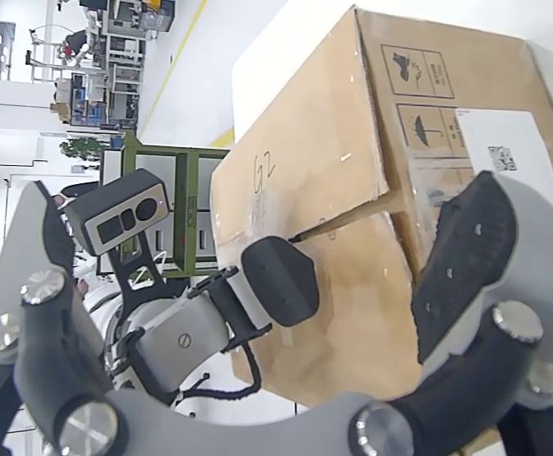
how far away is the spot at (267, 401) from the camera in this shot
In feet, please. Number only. 7.4
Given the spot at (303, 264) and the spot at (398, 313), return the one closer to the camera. spot at (398, 313)
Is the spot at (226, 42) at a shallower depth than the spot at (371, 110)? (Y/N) N
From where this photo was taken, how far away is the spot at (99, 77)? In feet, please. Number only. 16.8
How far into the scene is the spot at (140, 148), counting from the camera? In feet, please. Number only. 6.0
